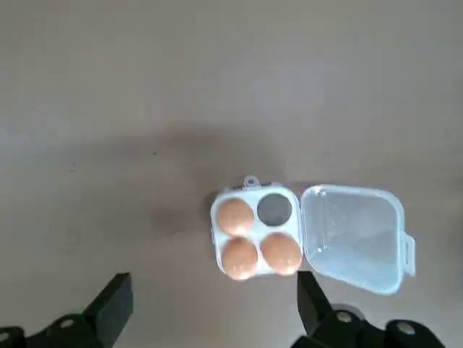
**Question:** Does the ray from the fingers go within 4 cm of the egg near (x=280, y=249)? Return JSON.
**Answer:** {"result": false}

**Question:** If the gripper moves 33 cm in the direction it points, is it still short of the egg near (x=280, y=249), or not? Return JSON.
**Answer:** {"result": false}

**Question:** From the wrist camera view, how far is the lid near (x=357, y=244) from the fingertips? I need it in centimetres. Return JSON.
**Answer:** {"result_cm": 20.8}

